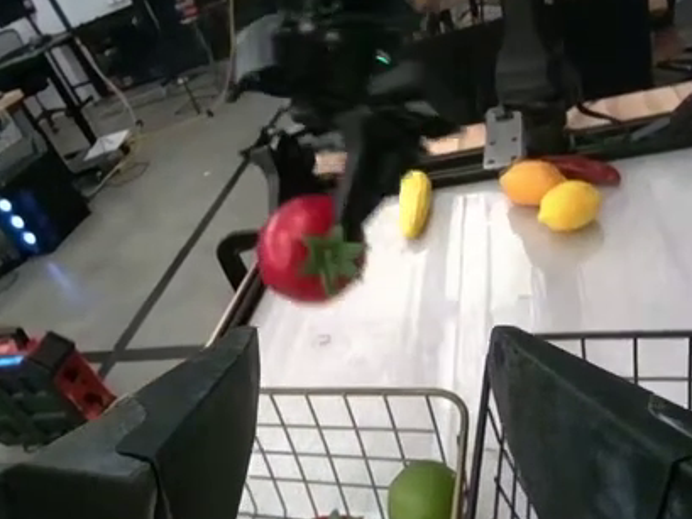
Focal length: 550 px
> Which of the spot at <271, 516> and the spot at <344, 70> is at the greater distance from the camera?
That's the spot at <271, 516>.
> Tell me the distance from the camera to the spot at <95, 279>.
Somewhere near 288.5 cm.
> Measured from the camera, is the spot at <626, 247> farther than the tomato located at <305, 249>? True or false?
true
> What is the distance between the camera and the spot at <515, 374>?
The spot at <515, 374> sits about 9.5 cm away.
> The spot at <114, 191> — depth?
389.5 cm, roughly.
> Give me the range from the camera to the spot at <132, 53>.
I'd say 494.7 cm.
